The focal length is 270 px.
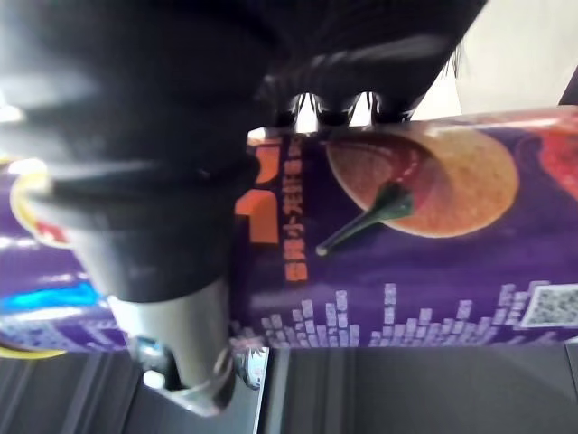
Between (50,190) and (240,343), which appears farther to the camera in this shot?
(240,343)

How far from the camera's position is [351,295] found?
76 mm

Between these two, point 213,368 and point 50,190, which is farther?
point 213,368

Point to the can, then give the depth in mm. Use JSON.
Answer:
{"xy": [406, 253], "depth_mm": 73}

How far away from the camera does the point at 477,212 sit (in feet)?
0.240

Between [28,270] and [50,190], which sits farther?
[28,270]

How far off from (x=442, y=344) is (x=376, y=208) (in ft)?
0.161

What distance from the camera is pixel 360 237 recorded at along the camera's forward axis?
0.074 metres

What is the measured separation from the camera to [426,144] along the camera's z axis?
0.080m

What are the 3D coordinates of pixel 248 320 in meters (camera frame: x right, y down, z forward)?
(-0.010, 0.027, 0.080)

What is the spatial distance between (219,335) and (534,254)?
8.4 cm

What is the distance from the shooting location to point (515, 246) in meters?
0.071

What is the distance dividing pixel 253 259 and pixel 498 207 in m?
0.067

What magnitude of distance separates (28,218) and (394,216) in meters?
0.103

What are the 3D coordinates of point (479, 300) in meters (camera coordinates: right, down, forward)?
(0.053, 0.020, 0.074)

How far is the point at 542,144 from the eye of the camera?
7.6 centimetres

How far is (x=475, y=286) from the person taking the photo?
0.073 m

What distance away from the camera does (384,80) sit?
7.6 centimetres
